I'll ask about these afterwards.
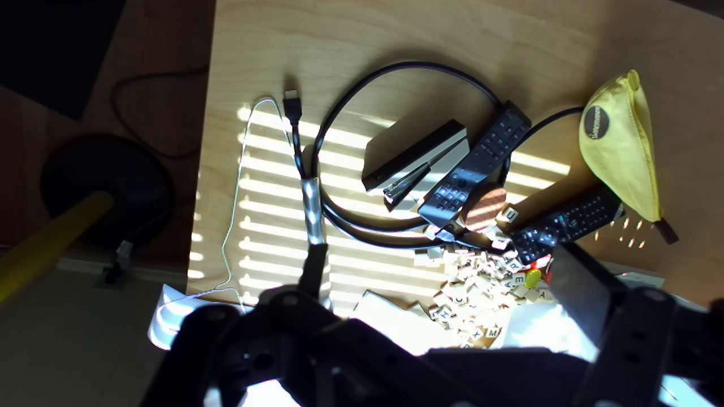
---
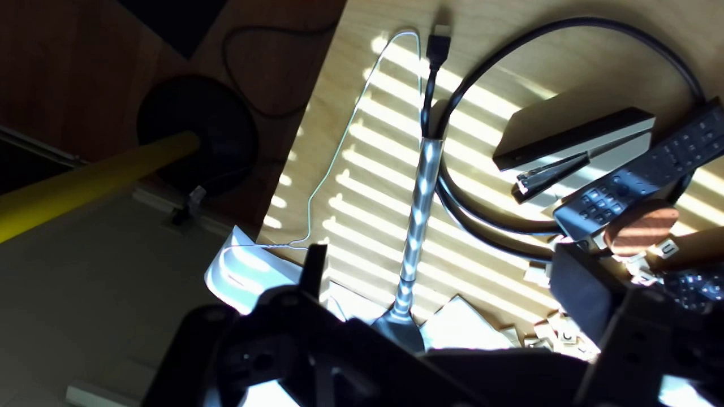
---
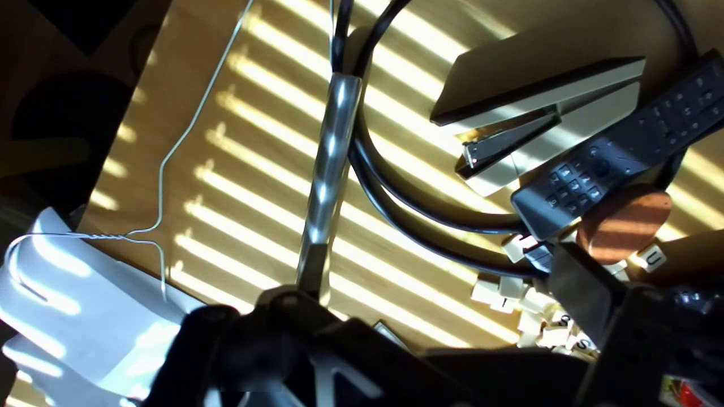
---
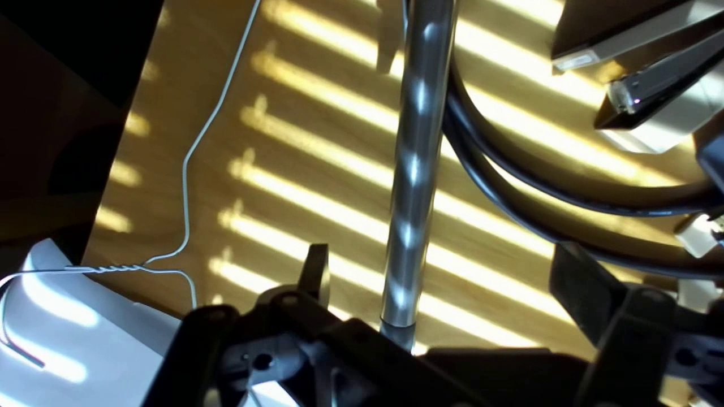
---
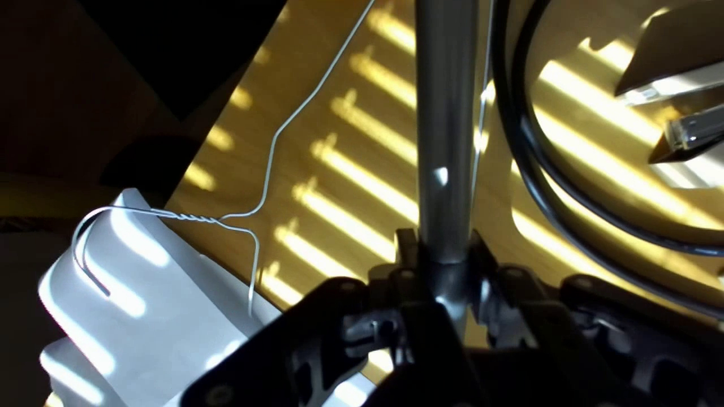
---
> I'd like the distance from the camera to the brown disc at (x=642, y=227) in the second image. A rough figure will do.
41 cm
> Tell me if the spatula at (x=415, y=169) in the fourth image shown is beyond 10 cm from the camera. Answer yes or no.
Yes
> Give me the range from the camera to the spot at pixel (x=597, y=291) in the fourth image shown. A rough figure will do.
13 cm
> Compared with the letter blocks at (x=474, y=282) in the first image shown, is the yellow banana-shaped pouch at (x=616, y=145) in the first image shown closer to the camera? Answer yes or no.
Yes
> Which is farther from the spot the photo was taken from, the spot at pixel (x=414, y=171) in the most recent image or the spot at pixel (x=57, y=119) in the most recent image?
The spot at pixel (x=57, y=119) in the most recent image
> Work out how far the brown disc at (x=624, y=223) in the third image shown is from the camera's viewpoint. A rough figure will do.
30 cm
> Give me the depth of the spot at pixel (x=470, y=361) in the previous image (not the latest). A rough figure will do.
9 cm
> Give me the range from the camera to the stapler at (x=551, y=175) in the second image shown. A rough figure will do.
41 cm
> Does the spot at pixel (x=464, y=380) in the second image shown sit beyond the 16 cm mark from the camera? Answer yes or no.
No
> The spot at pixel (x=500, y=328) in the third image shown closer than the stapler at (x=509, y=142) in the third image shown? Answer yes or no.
No
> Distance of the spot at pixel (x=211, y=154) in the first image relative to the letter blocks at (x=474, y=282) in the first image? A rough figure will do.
41 cm
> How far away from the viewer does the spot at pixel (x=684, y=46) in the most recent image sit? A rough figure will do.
24 cm
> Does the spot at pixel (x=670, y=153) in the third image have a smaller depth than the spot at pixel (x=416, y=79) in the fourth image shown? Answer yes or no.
No
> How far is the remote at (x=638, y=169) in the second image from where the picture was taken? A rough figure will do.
40 cm
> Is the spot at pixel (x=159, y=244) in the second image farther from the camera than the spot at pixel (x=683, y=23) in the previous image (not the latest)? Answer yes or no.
Yes
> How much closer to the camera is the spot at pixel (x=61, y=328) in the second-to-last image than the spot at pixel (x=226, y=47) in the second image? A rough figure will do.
91 cm
